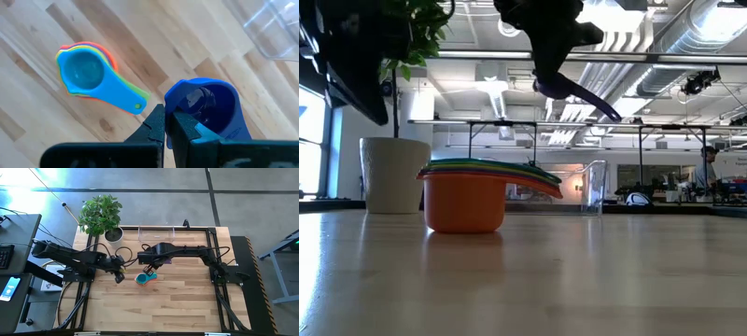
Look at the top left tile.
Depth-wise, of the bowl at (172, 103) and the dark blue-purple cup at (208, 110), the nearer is the bowl.
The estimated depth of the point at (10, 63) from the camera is 26.6 cm.
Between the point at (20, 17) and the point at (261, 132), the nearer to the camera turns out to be the point at (20, 17).
